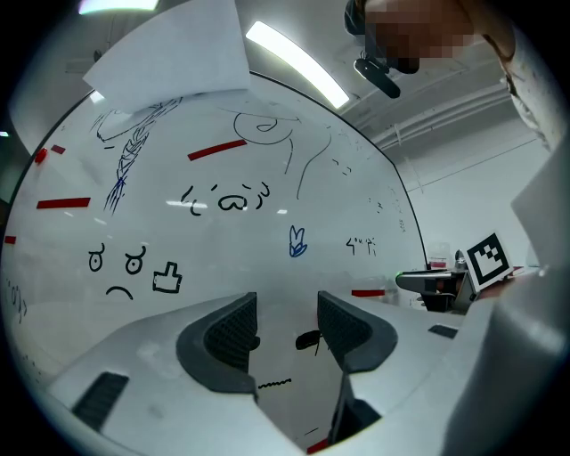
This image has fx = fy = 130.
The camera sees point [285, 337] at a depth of 11.3 centimeters.
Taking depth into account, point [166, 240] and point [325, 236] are 17.9 centimeters apart.
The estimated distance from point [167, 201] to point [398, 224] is 50.9 centimeters.
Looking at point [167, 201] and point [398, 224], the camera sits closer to point [167, 201].
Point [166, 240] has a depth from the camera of 9.4 centimeters.
